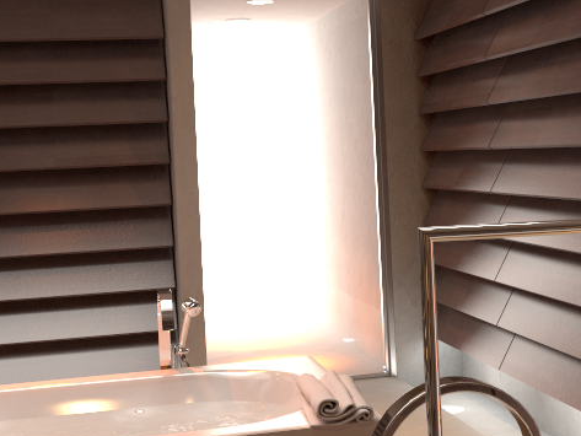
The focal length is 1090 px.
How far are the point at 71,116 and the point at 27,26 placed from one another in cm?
44

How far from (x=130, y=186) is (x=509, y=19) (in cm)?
185

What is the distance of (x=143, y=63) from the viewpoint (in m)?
4.97

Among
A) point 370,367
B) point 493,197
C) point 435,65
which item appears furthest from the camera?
point 370,367

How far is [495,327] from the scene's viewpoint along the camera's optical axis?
4.85 meters

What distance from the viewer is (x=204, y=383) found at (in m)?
3.42

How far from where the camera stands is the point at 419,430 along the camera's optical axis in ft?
14.8

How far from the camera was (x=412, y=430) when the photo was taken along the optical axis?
452cm

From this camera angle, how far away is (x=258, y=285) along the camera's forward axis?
17.9 feet

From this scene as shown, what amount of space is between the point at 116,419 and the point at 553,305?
182 centimetres

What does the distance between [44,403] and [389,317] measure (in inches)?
99.6

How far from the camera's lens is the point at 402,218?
5.54 m

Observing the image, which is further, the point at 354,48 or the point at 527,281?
the point at 354,48

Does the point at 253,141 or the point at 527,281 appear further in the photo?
the point at 253,141

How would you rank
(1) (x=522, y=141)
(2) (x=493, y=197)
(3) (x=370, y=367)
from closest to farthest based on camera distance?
(1) (x=522, y=141) < (2) (x=493, y=197) < (3) (x=370, y=367)

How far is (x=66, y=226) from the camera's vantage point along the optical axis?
16.3ft

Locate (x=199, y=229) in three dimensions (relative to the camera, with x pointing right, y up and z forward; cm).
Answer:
(-40, -5, 484)

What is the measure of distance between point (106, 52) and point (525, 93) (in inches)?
76.5

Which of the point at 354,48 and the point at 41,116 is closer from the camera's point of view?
the point at 41,116

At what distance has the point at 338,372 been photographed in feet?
18.2

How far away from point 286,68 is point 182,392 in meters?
2.41

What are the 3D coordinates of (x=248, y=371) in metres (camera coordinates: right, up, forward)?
(-0.13, -0.47, 3.41)

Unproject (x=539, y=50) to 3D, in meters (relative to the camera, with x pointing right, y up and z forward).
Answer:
(0.99, 0.66, 4.23)
